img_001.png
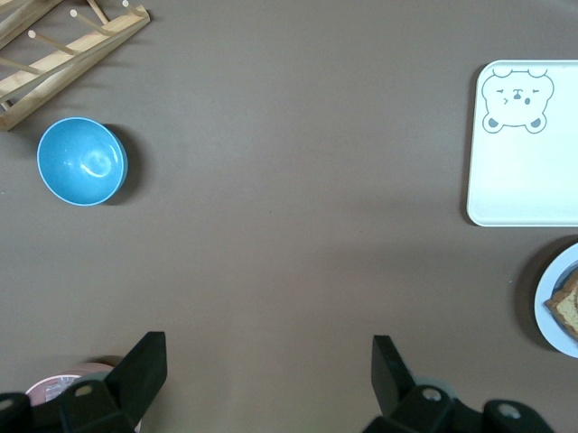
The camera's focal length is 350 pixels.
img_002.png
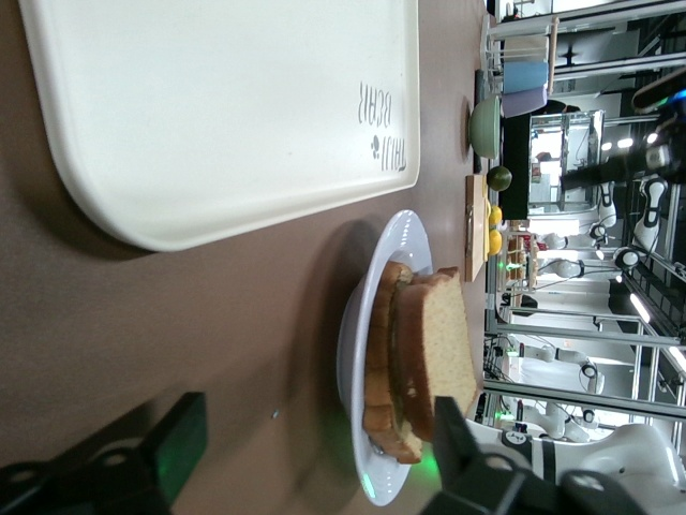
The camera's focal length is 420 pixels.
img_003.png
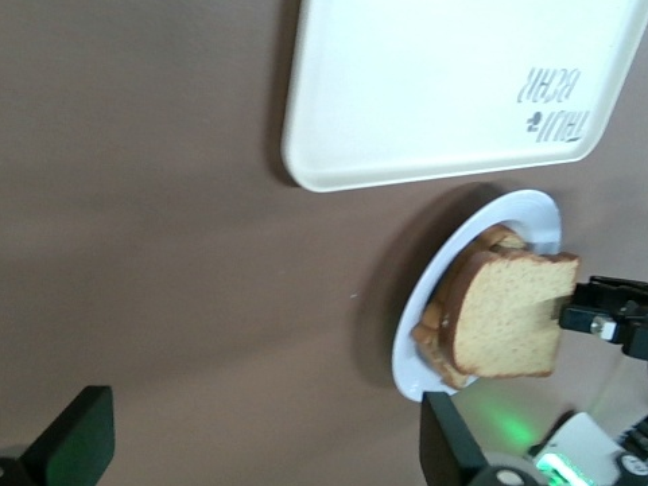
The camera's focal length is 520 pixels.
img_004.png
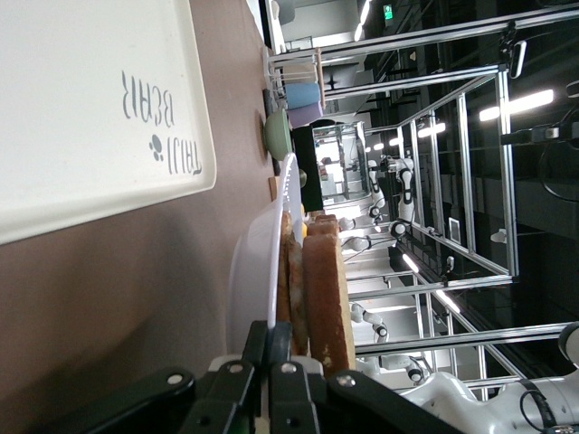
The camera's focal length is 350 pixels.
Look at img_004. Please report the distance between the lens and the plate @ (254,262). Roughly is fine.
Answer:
0.18 meters.
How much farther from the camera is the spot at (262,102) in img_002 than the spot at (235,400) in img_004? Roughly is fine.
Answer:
0.10 meters.
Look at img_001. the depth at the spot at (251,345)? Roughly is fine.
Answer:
0.63 meters.
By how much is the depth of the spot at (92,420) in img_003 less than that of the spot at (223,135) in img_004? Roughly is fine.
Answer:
0.32 meters.
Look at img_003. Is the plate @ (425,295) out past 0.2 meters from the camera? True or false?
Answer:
True.
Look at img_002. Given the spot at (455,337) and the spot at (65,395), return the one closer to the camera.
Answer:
The spot at (65,395).
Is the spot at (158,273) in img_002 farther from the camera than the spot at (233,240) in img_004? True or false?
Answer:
False.
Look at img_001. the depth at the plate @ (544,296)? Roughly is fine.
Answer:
0.59 meters.
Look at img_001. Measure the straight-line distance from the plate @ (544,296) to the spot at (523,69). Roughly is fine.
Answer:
0.38 meters.
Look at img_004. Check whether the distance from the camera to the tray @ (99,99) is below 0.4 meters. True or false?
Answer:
True.
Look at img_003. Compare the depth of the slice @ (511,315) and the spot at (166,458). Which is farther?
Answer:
The slice @ (511,315).
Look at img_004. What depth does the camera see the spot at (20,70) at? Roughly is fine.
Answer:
0.14 meters.
